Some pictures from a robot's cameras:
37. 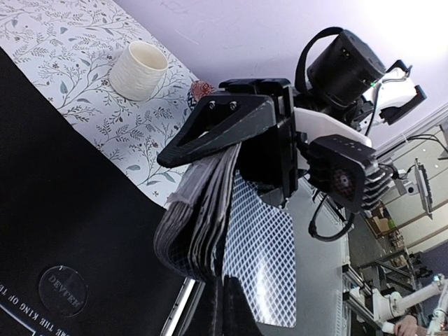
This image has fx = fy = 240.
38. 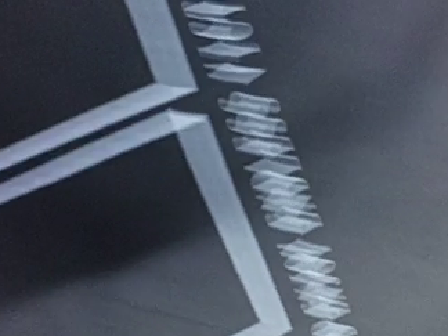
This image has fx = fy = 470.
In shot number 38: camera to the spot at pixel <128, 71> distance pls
Around 117 mm.
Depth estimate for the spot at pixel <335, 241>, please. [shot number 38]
139 mm from the camera.
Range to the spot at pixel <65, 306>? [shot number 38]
124 mm.
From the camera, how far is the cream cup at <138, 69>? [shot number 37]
Depth: 386 mm.
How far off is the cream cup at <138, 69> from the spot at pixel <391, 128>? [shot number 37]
Close to 728 mm.
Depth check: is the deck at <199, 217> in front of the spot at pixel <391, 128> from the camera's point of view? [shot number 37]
yes
